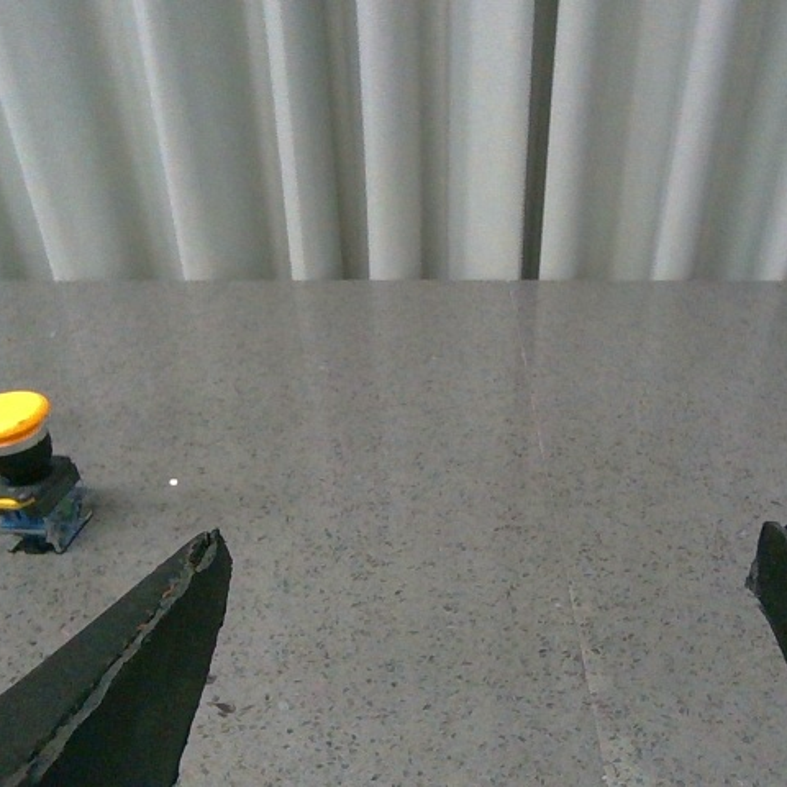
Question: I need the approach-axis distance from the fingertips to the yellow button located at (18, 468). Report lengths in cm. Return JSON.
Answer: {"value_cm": 17.5}

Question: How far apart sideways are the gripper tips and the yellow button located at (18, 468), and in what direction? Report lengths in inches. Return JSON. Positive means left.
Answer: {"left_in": 7.9}

